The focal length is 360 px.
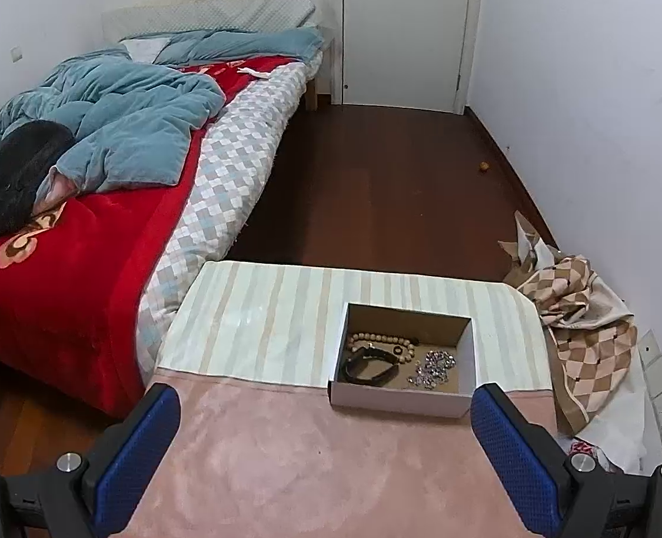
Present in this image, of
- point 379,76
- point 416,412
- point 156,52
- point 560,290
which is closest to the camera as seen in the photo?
point 416,412

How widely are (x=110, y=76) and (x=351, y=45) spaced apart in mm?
1617

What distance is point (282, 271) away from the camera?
60.9 centimetres

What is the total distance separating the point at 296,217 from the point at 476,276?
2.411ft

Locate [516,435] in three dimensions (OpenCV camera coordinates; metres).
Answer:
(0.050, 0.044, 0.080)

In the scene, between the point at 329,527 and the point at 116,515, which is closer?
the point at 116,515

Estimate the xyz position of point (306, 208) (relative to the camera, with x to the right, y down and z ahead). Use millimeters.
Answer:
(-99, -250, 1480)

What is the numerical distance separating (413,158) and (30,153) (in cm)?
169.4

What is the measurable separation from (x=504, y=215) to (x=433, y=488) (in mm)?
1395

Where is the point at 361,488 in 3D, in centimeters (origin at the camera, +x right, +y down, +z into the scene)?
(3.7, 25.8, 36.9)

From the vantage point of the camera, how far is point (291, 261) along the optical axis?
1.266 m

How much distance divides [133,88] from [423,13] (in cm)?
181.3

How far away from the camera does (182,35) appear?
1.777 m

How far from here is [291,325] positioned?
53.4cm

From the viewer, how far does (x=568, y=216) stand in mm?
1143

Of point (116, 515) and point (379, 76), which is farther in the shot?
point (379, 76)

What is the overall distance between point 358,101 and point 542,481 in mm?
2563

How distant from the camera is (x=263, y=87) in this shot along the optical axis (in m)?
1.234

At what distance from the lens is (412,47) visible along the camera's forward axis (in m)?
1.980

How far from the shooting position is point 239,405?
17.38 inches

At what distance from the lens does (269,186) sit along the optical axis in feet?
5.209

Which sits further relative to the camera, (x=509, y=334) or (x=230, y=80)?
(x=230, y=80)

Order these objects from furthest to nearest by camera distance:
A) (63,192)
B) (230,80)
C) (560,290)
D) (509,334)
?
(230,80)
(560,290)
(63,192)
(509,334)
